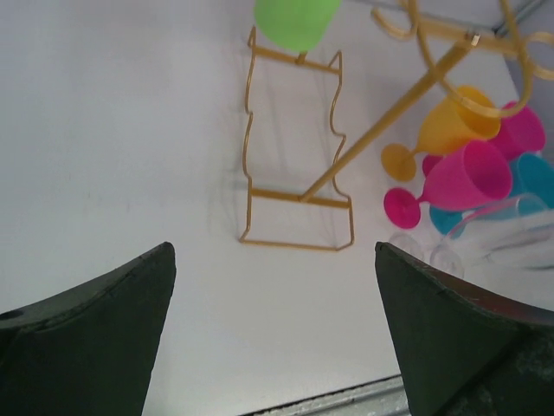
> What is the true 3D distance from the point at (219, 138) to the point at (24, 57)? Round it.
27 centimeters
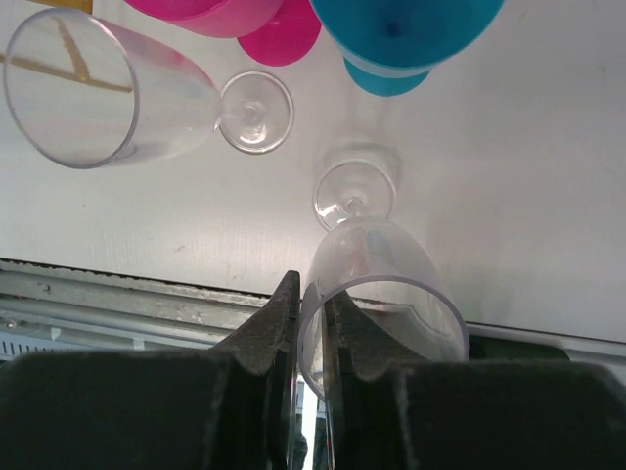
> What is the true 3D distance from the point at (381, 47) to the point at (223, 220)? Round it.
21 centimeters
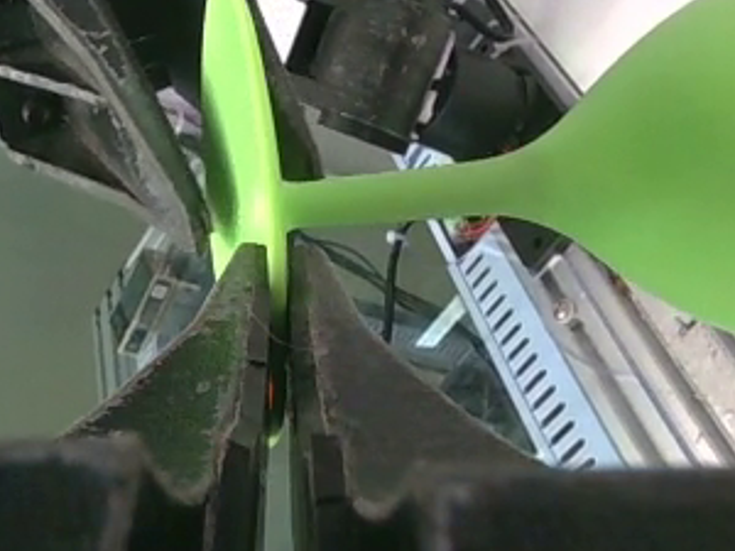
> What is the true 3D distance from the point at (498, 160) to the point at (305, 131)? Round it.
4 centimeters
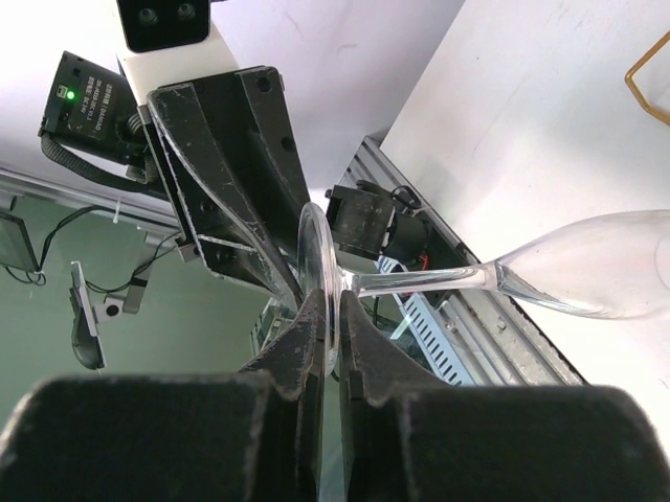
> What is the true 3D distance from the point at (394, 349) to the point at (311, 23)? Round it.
69 centimeters
